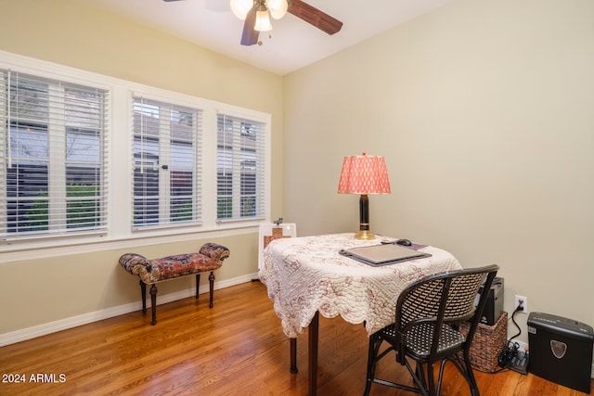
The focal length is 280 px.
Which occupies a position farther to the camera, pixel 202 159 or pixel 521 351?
pixel 202 159

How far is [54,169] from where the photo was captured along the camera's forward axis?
2367mm

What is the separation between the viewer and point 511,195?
206 cm

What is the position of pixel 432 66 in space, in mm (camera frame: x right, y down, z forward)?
(1191, -1154, 2443)

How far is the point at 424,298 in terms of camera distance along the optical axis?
120 centimetres

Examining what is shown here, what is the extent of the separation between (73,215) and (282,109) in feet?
8.99

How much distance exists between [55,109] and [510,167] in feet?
12.1

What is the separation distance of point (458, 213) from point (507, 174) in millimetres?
446

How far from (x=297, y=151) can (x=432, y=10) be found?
2.05m

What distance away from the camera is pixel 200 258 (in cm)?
286

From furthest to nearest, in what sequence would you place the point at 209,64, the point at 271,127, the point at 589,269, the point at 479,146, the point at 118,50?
the point at 271,127
the point at 209,64
the point at 118,50
the point at 479,146
the point at 589,269

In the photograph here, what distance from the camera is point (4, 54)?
2127 millimetres

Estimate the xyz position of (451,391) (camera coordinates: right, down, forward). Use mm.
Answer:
(921, 1157, 1663)

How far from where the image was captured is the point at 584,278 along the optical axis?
1.81 metres

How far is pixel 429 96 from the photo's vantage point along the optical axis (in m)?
2.48

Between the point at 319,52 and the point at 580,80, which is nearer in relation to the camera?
the point at 580,80

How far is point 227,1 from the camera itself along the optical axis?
2355mm

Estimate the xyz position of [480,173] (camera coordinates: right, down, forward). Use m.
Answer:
(1.45, -0.19, 2.20)

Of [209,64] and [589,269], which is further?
[209,64]

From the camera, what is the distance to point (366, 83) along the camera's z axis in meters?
2.96

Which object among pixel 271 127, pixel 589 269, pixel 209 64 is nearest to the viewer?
pixel 589 269

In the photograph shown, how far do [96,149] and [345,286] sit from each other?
2.60 m

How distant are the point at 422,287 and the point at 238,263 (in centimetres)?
275
